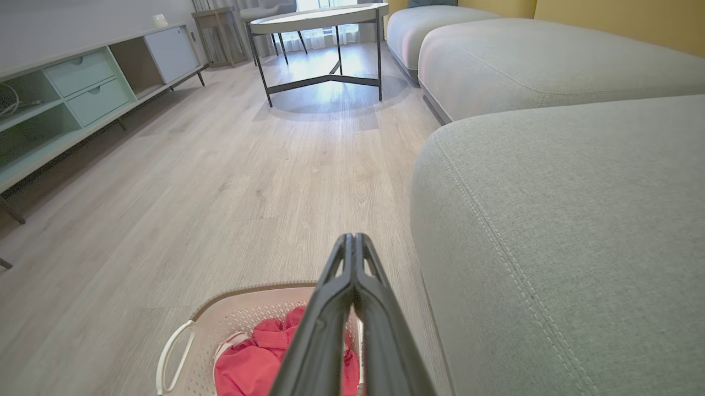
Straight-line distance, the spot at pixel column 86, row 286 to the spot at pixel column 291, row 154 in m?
0.82
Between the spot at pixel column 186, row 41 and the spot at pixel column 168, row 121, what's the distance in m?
0.95
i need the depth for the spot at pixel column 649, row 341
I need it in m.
0.19
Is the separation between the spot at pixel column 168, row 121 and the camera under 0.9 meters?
No
